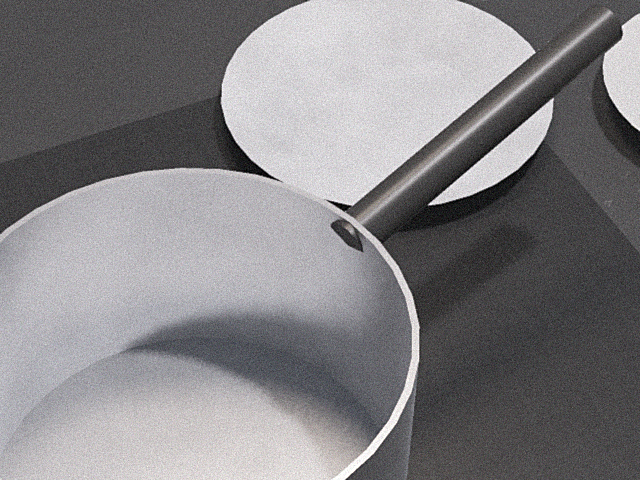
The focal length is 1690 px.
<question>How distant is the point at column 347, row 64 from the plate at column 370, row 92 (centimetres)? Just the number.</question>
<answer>2.8</answer>
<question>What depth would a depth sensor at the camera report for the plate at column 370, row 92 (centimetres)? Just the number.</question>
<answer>97.2</answer>
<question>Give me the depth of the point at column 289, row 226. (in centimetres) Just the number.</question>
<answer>77.4</answer>
